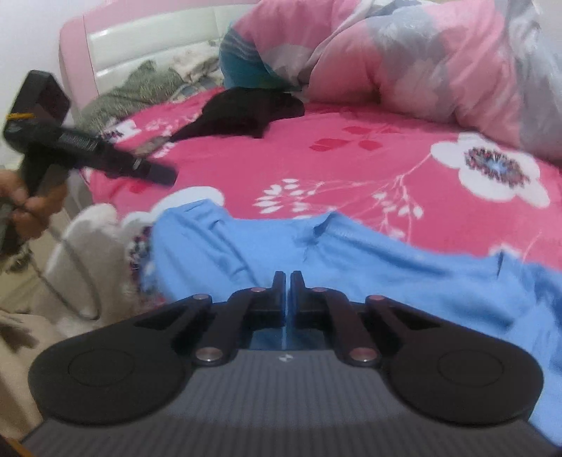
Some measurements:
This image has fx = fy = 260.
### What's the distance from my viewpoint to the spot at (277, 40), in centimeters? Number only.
50.8

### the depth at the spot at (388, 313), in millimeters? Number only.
74

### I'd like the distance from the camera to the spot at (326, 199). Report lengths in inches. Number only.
11.9

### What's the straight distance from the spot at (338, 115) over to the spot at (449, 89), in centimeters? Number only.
25.1

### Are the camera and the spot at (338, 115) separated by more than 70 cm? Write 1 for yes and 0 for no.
0

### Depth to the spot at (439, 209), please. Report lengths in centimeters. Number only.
26.9

